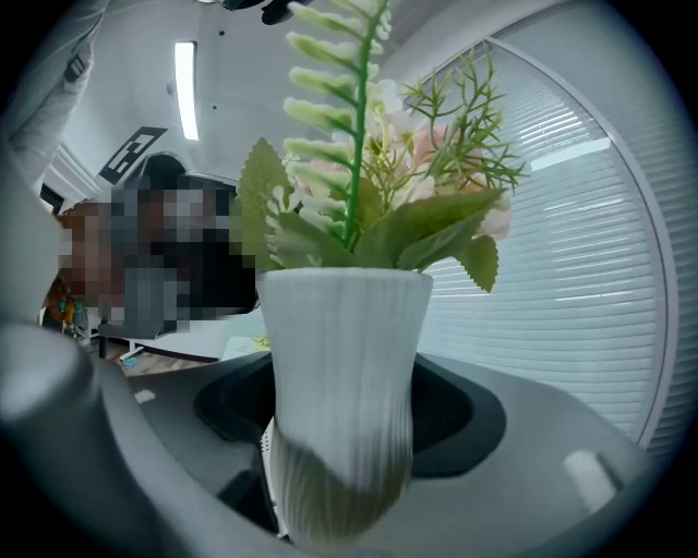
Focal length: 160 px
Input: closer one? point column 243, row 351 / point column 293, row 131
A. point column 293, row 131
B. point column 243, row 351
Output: B
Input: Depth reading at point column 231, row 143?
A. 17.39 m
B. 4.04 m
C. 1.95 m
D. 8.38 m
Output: C
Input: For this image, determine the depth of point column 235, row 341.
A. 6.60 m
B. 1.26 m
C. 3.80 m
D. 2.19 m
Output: B
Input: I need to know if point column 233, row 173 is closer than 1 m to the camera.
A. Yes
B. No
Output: B
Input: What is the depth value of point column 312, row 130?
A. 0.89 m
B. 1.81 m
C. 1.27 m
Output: B
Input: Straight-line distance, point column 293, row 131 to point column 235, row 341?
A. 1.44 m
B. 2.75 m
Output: B
